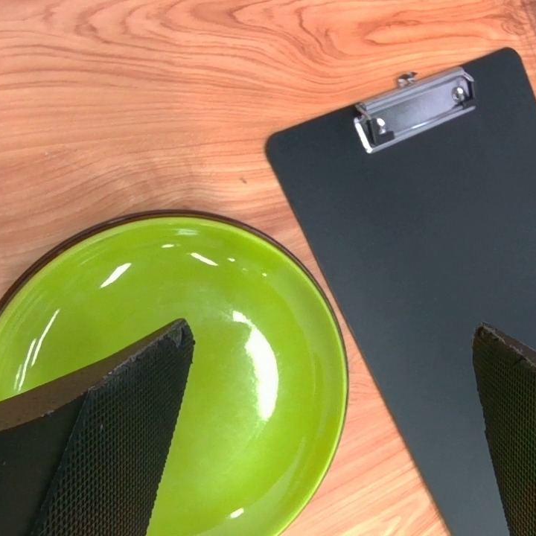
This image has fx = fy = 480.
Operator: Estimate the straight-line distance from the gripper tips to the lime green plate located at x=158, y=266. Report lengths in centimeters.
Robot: Approximately 10 centimeters.
